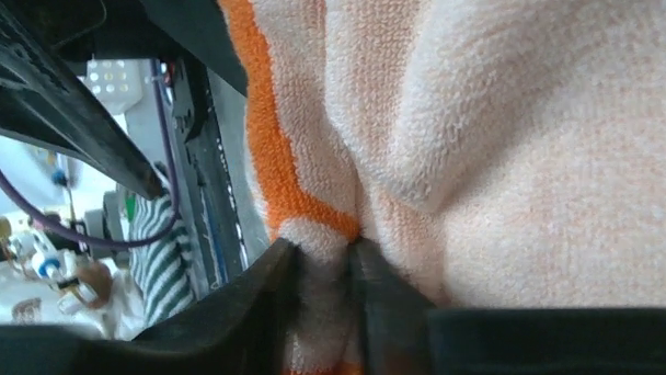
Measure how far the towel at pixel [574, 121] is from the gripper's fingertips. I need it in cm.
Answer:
The towel at pixel [574, 121] is 8.4 cm away.
